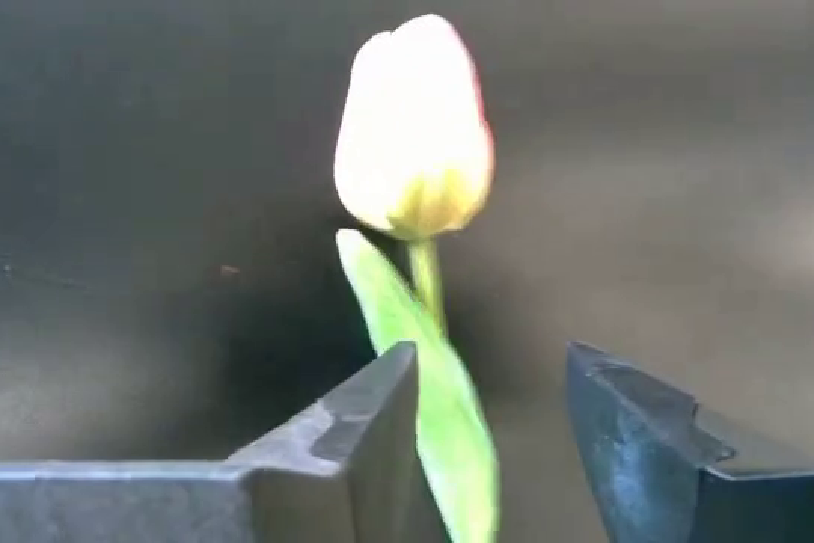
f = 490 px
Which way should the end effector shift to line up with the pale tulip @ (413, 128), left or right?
Going by the photo, left.

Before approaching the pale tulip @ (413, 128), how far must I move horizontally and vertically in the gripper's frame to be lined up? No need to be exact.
Move the gripper 18 mm to the left and 49 mm up.

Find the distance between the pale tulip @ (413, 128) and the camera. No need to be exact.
Close to 115 mm.

